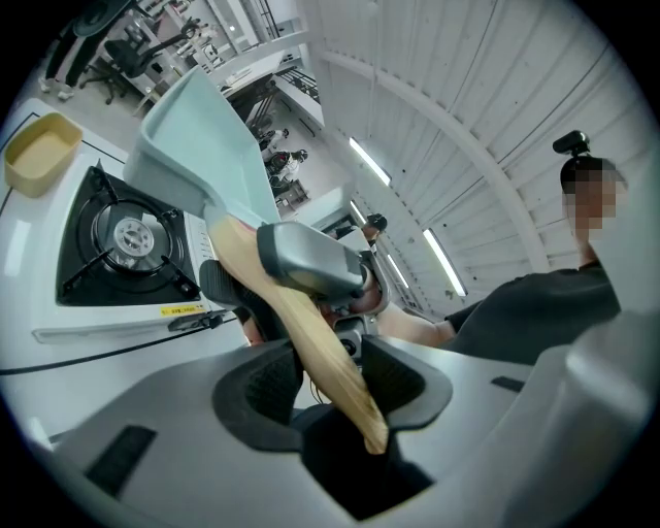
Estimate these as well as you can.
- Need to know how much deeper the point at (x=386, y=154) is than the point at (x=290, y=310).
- roughly 241 centimeters
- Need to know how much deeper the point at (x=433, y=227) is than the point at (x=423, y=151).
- roughly 79 centimeters
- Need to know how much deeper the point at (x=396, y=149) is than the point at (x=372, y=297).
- roughly 200 centimeters
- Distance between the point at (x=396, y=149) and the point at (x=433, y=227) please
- roughly 152 centimeters
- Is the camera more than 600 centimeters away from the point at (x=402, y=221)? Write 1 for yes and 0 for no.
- 0
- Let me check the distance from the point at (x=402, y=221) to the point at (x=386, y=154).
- roughly 157 centimeters
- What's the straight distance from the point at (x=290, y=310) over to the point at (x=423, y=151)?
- roughly 261 centimeters
